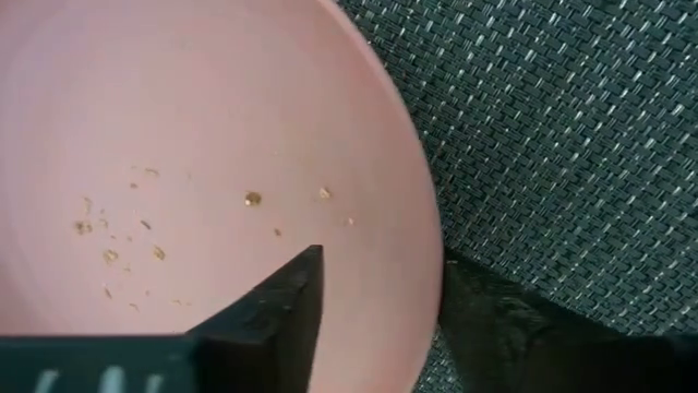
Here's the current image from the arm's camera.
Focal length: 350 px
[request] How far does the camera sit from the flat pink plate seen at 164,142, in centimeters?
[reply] approximately 12.0 centimeters
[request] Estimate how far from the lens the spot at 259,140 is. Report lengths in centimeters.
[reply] approximately 11.2 centimeters
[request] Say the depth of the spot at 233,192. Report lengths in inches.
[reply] approximately 4.7 inches
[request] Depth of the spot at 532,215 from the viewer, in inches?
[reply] approximately 4.4 inches
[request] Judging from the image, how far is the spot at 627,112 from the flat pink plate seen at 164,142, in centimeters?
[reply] approximately 14.4 centimeters
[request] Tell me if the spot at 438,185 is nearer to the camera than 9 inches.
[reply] yes
